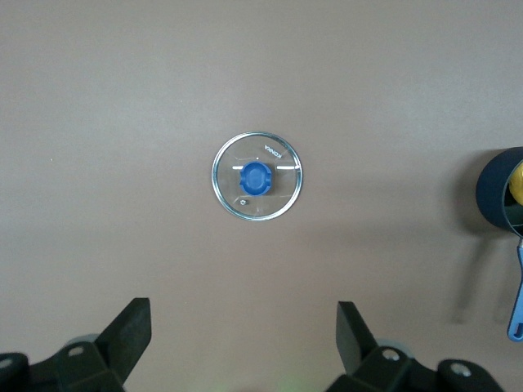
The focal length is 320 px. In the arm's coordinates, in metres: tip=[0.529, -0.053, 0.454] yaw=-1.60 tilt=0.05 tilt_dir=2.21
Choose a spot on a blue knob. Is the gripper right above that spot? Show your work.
Blue knob: pixel (255, 175)
Where the gripper would land: (269, 202)
Offset right in the picture ≈ -0.022 m
Offset up in the picture ≈ 0.056 m
Picture right, in the arm's axes = (cos(yaw), sin(yaw)) = (cos(-1.60), sin(-1.60)) = (-0.029, -1.000)
Picture up, in the arm's axes = (-sin(yaw), cos(yaw)) = (1.000, -0.029)
Move = offset right × picture right + offset up × picture up = -0.022 × (-0.029, -1.000) + 0.056 × (1.000, -0.029) = (0.057, 0.020) m
Target = tip + move = (0.529, -0.053) + (0.057, 0.020) = (0.586, -0.033) m
Length of the move = √(0.057² + 0.020²) = 0.060 m
Lined up (within 0.02 m)? 0.060 ≥ 0.02, so no
